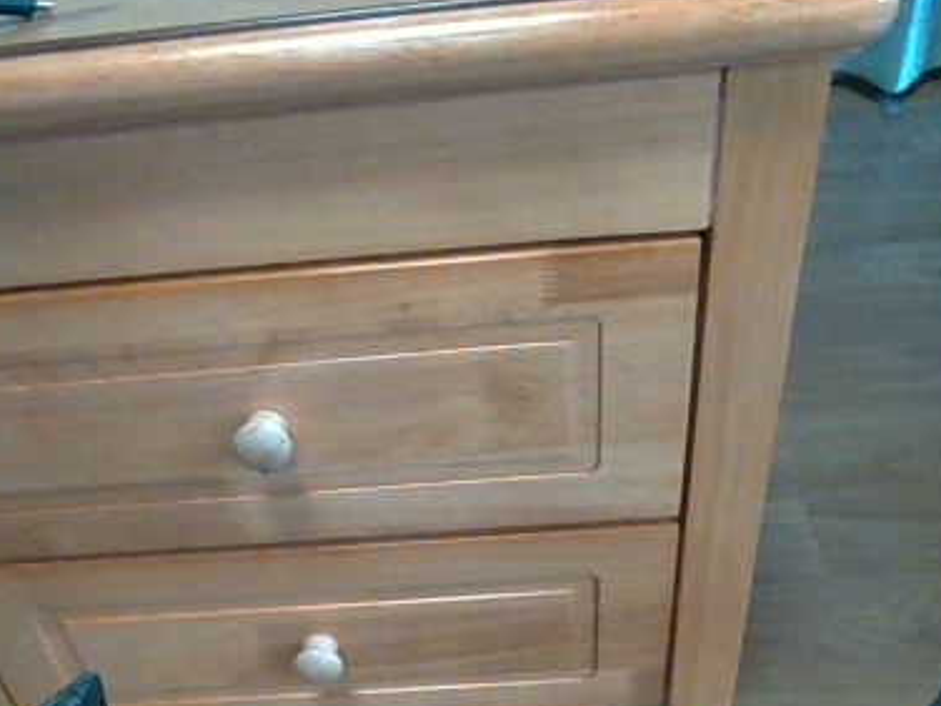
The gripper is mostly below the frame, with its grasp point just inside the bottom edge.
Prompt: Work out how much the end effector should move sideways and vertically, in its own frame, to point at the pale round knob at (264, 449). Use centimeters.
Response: left: 7.5 and down: 13.2

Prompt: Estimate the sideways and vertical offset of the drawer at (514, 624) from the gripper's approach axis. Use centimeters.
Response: right: 4.0 and down: 26.0

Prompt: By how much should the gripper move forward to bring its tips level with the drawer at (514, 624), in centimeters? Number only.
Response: 33.8

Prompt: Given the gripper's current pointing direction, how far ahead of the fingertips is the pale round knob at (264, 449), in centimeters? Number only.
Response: 29.5

